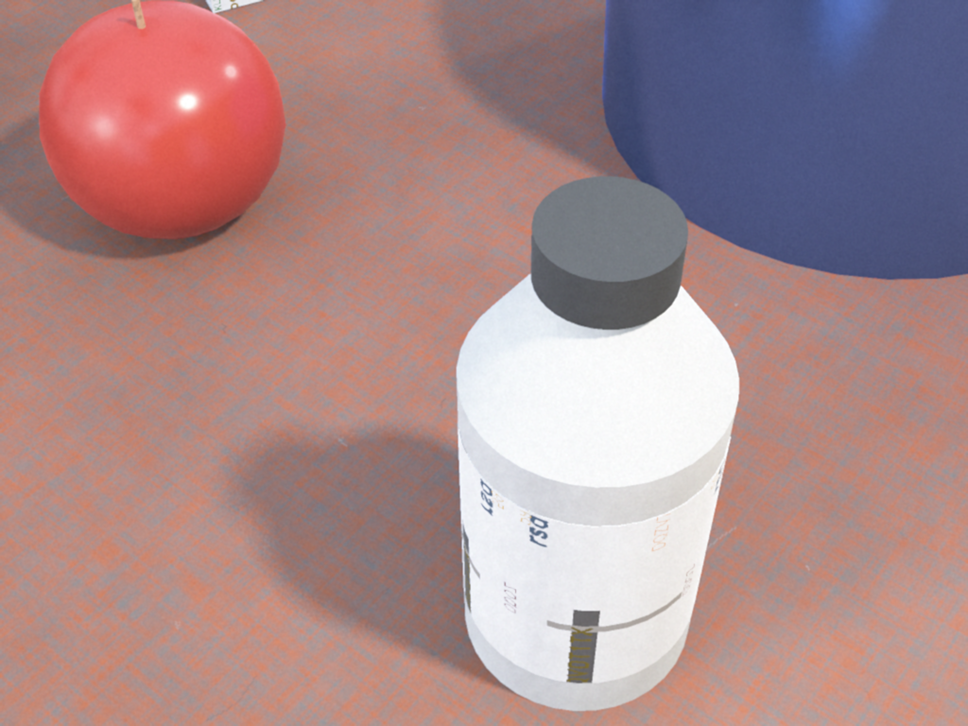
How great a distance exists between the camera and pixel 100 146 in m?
0.399

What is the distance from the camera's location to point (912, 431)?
391 millimetres

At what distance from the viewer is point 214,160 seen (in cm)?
40.7

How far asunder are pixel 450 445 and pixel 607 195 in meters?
0.152

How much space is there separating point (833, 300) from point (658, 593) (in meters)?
0.170

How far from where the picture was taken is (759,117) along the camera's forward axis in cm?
40.4

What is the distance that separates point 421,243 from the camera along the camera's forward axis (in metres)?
0.448

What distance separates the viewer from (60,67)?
0.408 meters

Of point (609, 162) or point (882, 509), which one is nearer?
point (882, 509)

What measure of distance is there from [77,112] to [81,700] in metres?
0.180

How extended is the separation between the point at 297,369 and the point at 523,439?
0.164 m

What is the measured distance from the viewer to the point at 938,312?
424 mm

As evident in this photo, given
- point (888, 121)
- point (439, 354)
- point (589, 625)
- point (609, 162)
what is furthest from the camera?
point (609, 162)

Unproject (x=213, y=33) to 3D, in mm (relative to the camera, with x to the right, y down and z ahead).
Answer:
(-87, -106, 413)

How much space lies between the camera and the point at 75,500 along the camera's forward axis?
14.82 inches

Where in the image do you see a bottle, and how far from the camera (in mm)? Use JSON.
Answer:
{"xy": [591, 451], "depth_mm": 256}

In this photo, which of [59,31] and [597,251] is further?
[59,31]

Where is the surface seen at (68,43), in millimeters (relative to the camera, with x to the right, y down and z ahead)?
(-134, -103, 413)
